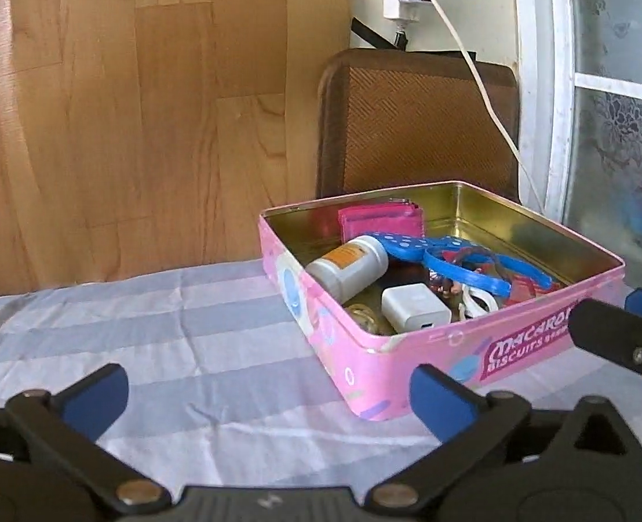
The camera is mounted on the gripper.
Query: Could you check if the spot at x=121, y=46 is closer to the camera than 0.75 metres? Reply YES or NO.
Result: YES
Query: The spot at x=333, y=286 is it farther from camera than the spot at x=225, y=137? Reply YES or NO.
Result: NO
Query: Camera distance of the spot at x=613, y=273? [meters]
Result: Approx. 0.338 metres
Query: What's the distance to the spot at x=444, y=365 from the camera position? [meters]
Result: Approx. 0.282 metres
Query: The spot at x=207, y=273 is how far from the camera? [meters]
Result: Approx. 0.523 metres
Query: How far off is the spot at x=245, y=435 from whoever took this picture? [meters]
Result: Approx. 0.272 metres
